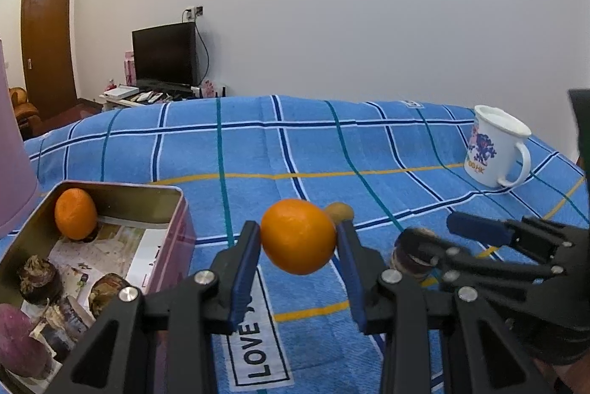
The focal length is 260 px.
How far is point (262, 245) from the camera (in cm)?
12.0
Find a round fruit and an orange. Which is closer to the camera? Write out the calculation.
Round fruit: pixel (339, 212), depth ≈ 22.4 cm
Orange: pixel (297, 232), depth ≈ 11.2 cm
Comparison: 11.2 < 22.4
Answer: orange
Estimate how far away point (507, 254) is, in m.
0.184
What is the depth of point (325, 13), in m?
1.178
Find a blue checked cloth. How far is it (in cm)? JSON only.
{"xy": [236, 156], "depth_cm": 29.3}
